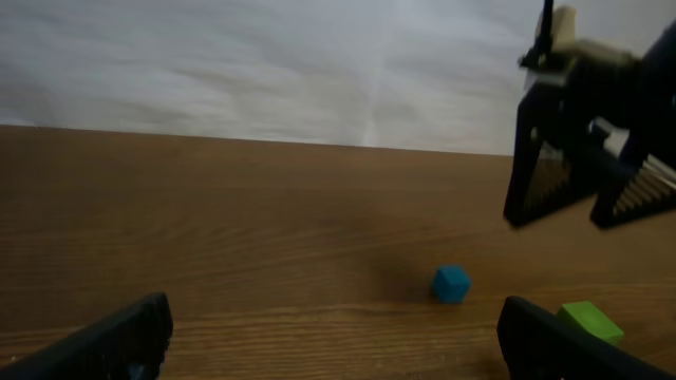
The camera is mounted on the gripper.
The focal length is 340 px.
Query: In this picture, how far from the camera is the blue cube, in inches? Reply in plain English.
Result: Close to 13.5 inches.
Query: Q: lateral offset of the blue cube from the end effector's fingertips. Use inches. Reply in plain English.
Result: 4.3 inches to the right, roughly.
